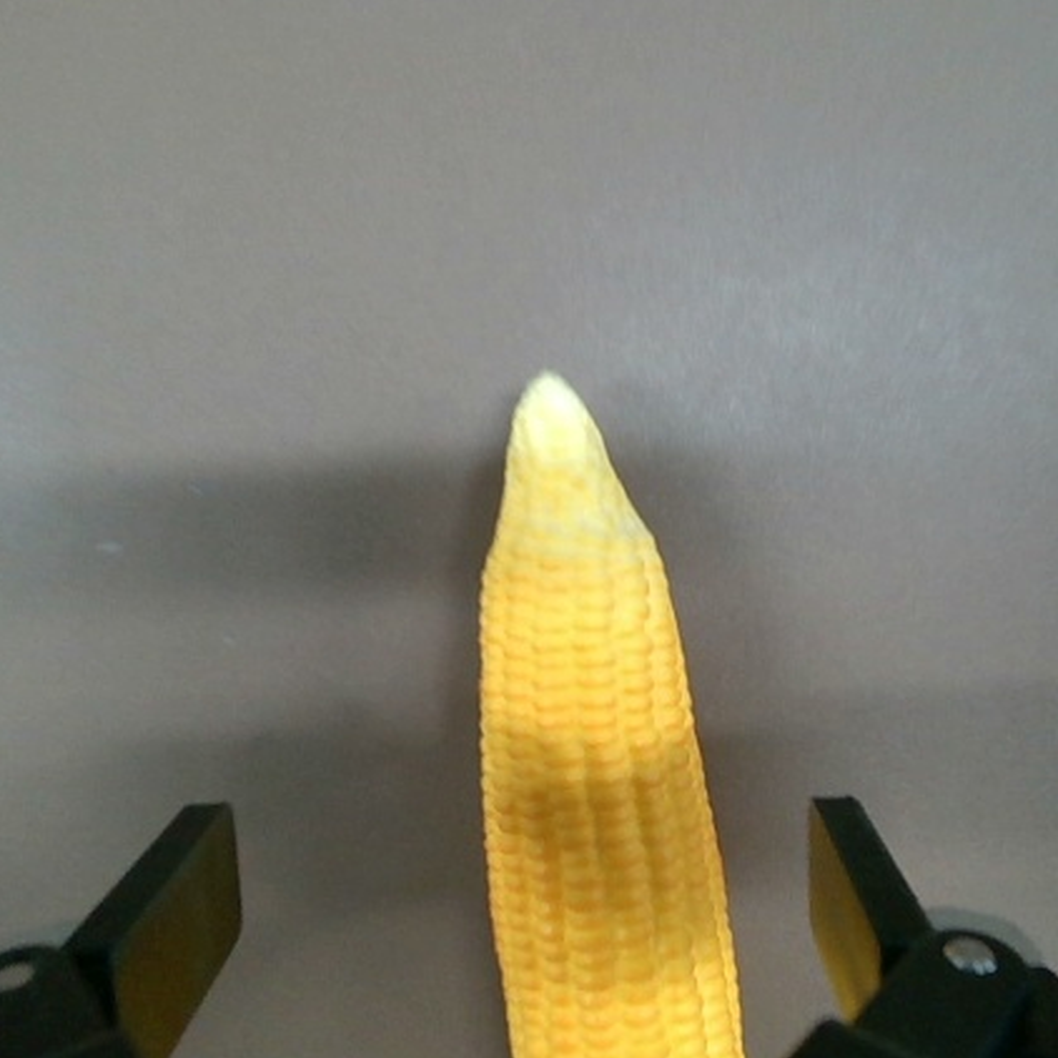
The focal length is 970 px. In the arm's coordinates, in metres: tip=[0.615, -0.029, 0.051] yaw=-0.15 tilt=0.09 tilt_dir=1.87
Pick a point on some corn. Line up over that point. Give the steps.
Corn: at (597, 788)
Where the gripper would land: (533, 786)
Offset right in the picture: about 0.012 m
Offset up in the picture: about 0.001 m
Picture right, in the arm's axes = (cos(yaw), sin(yaw)) = (cos(-0.15), sin(-0.15)) = (0.989, -0.149)
Picture up, in the arm's axes = (-sin(yaw), cos(yaw)) = (0.149, 0.989)
Move = offset right * picture right + offset up * picture up = 0.012 * (0.989, -0.149) + 0.001 * (0.149, 0.989) = (0.012, -0.001) m
New position = tip + move = (0.615, -0.029) + (0.012, -0.001) = (0.627, -0.030) m
Distance to move = sqrt(0.012^2 + (-0.001)^2) = 0.012 m
Lined up before the move (within 0.02 m)? 0.012 < 0.02, so yes
